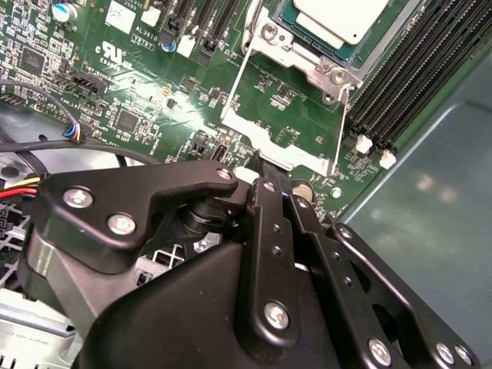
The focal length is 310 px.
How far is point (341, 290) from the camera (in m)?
0.082
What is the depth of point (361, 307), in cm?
7.9
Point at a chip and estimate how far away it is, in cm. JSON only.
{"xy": [127, 122], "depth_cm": 18.8}
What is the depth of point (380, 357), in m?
0.065
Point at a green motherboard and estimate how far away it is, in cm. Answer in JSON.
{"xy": [159, 107], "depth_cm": 18.4}
